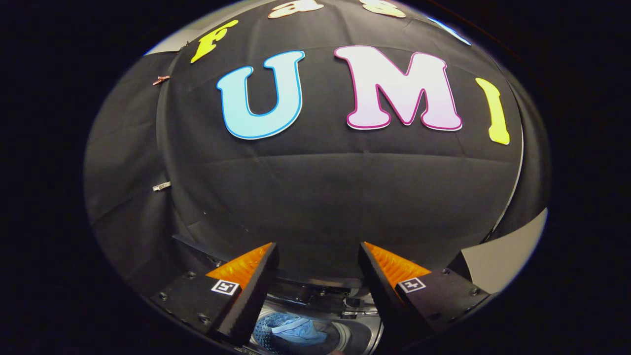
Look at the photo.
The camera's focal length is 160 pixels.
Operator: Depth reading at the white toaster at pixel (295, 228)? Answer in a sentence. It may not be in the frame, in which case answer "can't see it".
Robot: can't see it
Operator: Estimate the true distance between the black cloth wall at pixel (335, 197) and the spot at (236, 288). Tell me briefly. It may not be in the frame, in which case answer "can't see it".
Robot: Just about 0.405 metres.
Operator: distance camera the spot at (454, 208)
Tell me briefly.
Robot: 0.388 metres or so.
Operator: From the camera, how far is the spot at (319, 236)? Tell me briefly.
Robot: 0.527 metres, roughly.
